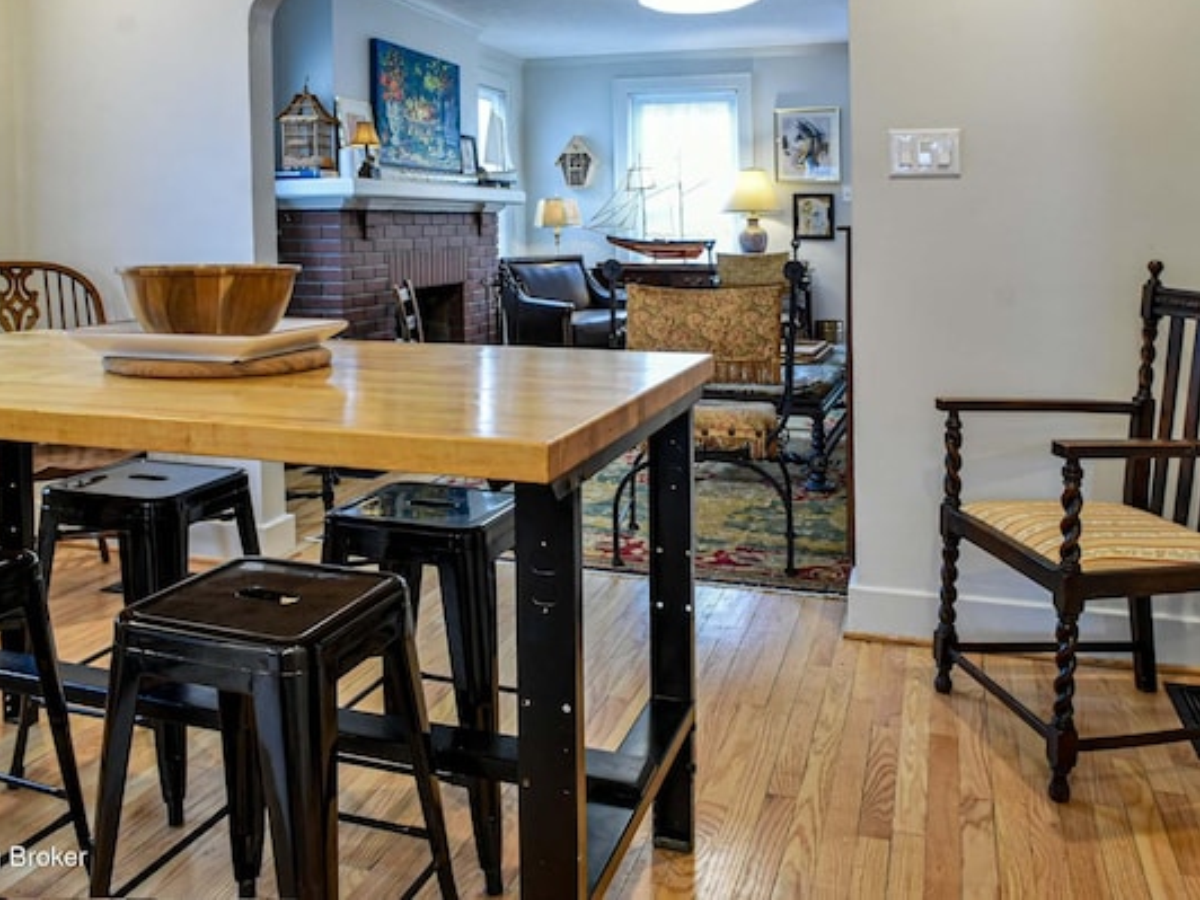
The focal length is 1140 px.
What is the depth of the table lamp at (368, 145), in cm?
558.6
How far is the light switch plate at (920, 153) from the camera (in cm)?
278.5
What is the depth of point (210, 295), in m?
1.614
